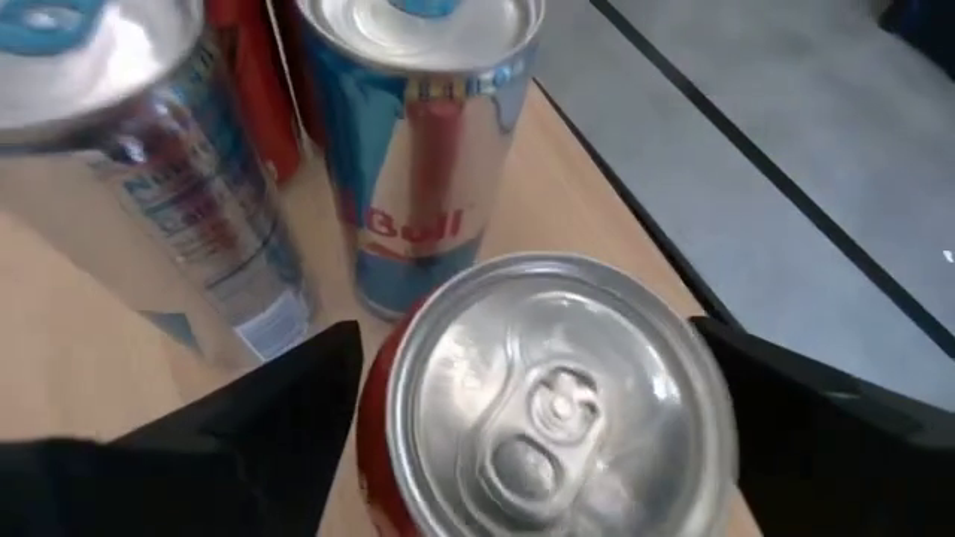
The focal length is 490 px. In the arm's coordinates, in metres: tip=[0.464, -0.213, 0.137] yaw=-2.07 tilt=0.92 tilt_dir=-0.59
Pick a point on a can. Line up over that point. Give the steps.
Can: at (135, 181)
Where the gripper would land: (522, 353)
Gap right in the picture ~ -0.079 m
Gap up in the picture ~ 0.021 m
Picture right, in the arm's axes = (cos(yaw), sin(yaw)) = (cos(-2.07), sin(-2.07)) = (-0.479, -0.878)
Picture up, in the arm's axes = (-sin(yaw), cos(yaw)) = (0.878, -0.479)
Move = gap right * picture right + gap up * picture up = -0.079 * (-0.479, -0.878) + 0.021 * (0.878, -0.479) = (0.056, 0.059) m
Target = tip + move = (0.464, -0.213) + (0.056, 0.059) = (0.520, -0.154) m
Distance to move = sqrt(0.056**2 + 0.059**2) = 0.081 m
Lined up before moving (within 0.02 m)? 0.081 >= 0.02, so no
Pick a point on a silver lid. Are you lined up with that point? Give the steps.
Silver lid: at (463, 42)
Where the gripper would land: (522, 353)
Gap right in the picture ~ -0.019 m
Gap up in the picture ~ 0.047 m
Picture right, in the arm's axes = (cos(yaw), sin(yaw)) = (cos(-2.07), sin(-2.07)) = (-0.479, -0.878)
Picture up, in the arm's axes = (-sin(yaw), cos(yaw)) = (0.878, -0.479)
Move = gap right * picture right + gap up * picture up = -0.019 * (-0.479, -0.878) + 0.047 * (0.878, -0.479) = (0.050, -0.006) m
Target = tip + move = (0.464, -0.213) + (0.050, -0.006) = (0.514, -0.219) m
Distance to move = sqrt(0.050**2 + (-0.006)**2) = 0.050 m
Lined up (within 0.02 m)? 0.050 >= 0.02, so no
